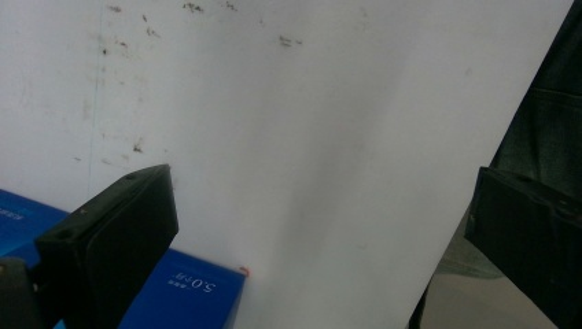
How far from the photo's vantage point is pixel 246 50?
8.27 inches

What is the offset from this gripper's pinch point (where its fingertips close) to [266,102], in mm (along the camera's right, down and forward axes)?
(-27, -53, 104)

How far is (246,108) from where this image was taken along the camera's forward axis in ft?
0.725

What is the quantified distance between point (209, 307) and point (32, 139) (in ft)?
0.679

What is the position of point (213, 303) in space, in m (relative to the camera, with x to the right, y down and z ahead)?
(-0.059, 0.105, 0.223)

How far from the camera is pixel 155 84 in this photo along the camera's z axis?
225 millimetres

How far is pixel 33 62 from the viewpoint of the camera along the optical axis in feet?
0.763

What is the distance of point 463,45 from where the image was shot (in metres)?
0.193

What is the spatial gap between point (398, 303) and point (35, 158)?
1.101ft

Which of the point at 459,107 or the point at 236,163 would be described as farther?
the point at 236,163

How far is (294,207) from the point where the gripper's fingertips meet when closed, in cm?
12.7

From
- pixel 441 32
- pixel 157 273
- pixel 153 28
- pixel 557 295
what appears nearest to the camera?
pixel 557 295

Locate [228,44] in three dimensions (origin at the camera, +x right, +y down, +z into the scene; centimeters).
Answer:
(-4.4, -8.5, 21.1)

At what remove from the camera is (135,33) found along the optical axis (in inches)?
8.53

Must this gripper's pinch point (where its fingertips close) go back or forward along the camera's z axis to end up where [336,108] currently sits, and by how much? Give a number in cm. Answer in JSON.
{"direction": "forward", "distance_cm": 9.9}

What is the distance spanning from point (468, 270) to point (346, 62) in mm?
318

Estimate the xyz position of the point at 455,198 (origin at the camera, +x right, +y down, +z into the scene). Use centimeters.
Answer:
(12.1, 2.5, 22.0)

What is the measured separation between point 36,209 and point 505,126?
37.8 cm

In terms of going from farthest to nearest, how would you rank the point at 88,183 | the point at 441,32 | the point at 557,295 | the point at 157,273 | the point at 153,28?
the point at 88,183, the point at 157,273, the point at 153,28, the point at 441,32, the point at 557,295

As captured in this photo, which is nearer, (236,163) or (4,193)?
(236,163)

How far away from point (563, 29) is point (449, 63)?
0.698ft

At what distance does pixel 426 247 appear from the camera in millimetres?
233

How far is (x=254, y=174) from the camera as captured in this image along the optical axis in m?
0.234

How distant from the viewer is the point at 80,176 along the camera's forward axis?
255 millimetres

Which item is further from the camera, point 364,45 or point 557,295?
point 364,45

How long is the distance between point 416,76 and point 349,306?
0.194 meters

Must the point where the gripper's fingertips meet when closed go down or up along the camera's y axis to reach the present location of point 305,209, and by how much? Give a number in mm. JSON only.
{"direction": "down", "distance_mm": 28}
